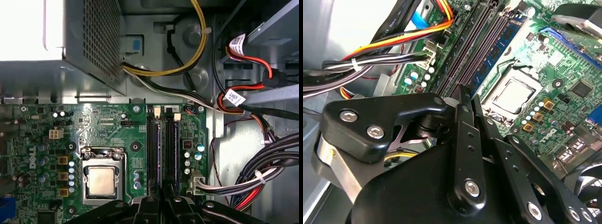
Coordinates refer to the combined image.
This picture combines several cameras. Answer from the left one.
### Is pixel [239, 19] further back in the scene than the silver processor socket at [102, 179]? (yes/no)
no

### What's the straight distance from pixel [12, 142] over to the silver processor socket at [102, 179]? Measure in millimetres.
116 mm or so.

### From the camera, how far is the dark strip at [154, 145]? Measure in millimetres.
The depth is 203 mm.

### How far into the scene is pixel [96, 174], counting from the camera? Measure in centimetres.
Somewhere near 20.7 cm.

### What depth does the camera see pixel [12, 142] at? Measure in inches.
8.5 in, roughly.

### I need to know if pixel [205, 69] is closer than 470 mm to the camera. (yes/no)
yes

